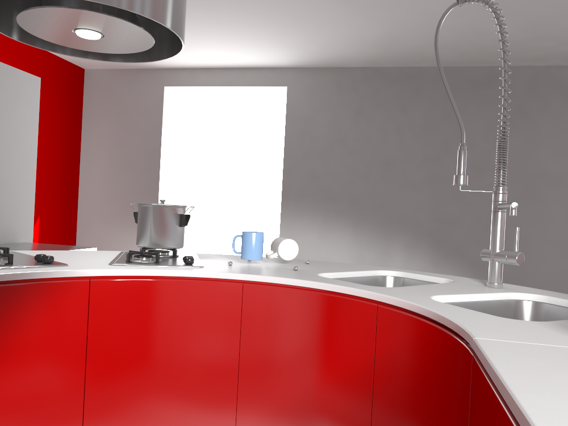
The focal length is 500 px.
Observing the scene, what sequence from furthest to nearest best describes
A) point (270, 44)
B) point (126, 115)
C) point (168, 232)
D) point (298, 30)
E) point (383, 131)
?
point (126, 115), point (383, 131), point (270, 44), point (298, 30), point (168, 232)

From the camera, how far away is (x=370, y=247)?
5.14 m

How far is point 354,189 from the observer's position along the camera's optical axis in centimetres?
517

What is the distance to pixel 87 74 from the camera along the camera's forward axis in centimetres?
582

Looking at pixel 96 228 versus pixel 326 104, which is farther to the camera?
pixel 96 228

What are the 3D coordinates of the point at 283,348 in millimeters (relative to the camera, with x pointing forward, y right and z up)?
(1522, -2, -410)

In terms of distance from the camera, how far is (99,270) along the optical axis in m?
1.50

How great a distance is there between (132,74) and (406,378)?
5.31m

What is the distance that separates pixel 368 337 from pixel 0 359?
3.19ft

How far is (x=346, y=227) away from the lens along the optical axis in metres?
5.19

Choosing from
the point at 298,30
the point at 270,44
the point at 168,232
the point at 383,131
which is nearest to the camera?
the point at 168,232

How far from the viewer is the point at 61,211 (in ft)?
18.2

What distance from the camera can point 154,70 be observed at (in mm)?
5648

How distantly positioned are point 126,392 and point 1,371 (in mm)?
363

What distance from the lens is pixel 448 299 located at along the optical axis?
1344mm

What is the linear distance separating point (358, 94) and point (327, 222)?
1.36 m

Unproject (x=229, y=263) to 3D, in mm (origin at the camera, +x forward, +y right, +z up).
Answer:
(1774, -193, -177)

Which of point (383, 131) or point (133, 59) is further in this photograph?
point (383, 131)

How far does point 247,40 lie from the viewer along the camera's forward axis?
454 cm

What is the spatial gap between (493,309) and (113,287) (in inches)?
43.7

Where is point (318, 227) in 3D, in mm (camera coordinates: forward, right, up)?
(5248, 359, -151)

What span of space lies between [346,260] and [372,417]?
3.90 meters

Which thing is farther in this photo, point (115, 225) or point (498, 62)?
point (115, 225)
